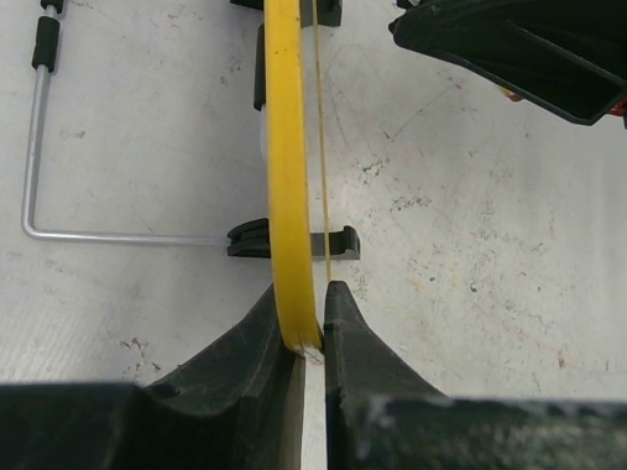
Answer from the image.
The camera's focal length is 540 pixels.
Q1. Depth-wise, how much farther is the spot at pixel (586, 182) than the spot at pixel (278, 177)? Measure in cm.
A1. roughly 33.2 cm

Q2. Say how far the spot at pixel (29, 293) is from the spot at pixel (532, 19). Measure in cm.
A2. roughly 23.6 cm

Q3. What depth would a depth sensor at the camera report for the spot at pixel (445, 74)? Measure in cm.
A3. roughly 38.2 cm

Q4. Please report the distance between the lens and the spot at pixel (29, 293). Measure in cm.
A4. roughly 24.8 cm

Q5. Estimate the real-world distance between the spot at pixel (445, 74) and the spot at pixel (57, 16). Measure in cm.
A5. roughly 25.1 cm

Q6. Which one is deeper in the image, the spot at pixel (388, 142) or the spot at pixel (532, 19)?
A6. the spot at pixel (388, 142)

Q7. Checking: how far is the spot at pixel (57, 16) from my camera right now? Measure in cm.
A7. roughly 28.7 cm

